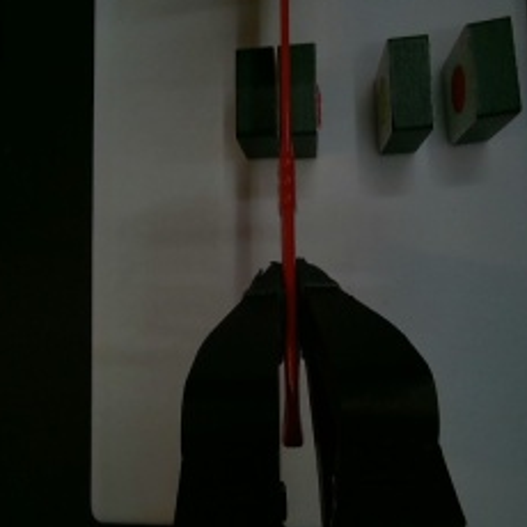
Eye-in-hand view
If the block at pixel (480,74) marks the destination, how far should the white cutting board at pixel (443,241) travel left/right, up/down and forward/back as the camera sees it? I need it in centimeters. right: 0.4cm, up: 6.2cm and back: 3.0cm
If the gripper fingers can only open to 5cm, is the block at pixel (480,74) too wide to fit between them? nope
